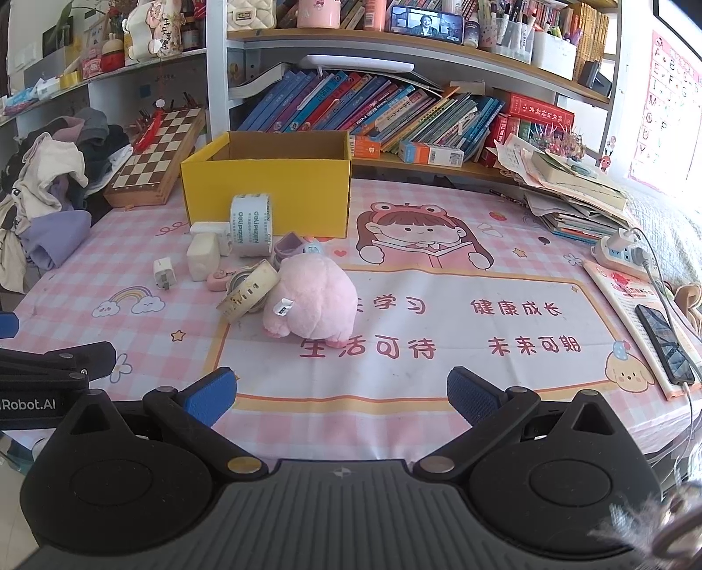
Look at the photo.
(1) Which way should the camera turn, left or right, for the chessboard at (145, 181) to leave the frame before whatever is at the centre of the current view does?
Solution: right
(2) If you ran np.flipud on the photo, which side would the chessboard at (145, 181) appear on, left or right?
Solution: left
